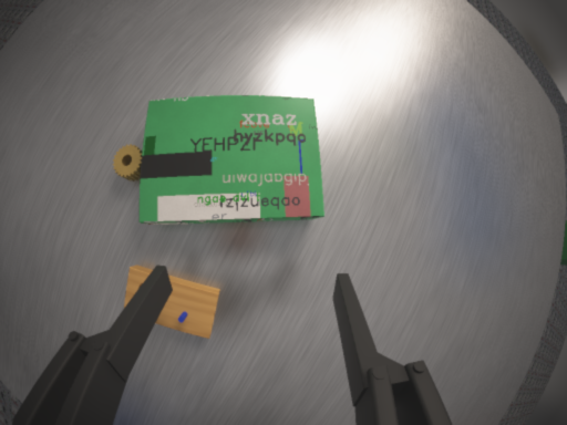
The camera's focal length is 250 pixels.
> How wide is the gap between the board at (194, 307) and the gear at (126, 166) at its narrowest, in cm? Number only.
6.2
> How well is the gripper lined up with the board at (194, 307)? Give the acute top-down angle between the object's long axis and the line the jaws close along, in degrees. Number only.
12
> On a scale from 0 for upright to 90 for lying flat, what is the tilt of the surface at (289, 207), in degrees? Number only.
90
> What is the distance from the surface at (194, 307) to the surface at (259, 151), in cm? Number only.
11.1
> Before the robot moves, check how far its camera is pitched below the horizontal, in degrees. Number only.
79
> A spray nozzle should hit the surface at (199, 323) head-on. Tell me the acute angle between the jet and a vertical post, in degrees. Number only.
0
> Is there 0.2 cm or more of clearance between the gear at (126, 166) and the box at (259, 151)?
Yes
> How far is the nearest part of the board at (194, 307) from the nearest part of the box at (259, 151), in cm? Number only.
3.2
